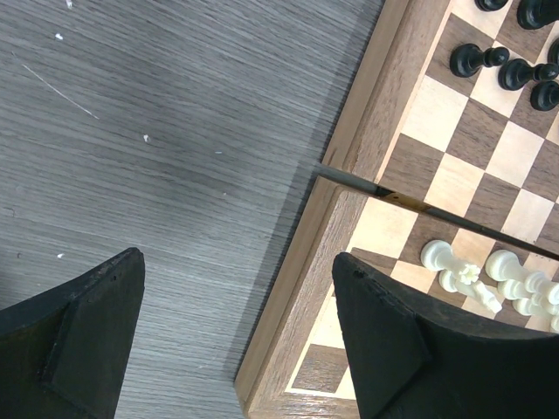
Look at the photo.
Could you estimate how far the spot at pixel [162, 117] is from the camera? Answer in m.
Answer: 0.177 m
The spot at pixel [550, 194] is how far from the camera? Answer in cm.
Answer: 24.0 cm
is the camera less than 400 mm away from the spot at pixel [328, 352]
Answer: yes
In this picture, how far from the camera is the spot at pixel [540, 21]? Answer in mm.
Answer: 195 mm
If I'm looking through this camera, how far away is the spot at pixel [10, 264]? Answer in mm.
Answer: 170 mm
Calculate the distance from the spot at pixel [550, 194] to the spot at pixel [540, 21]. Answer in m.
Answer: 0.100 m
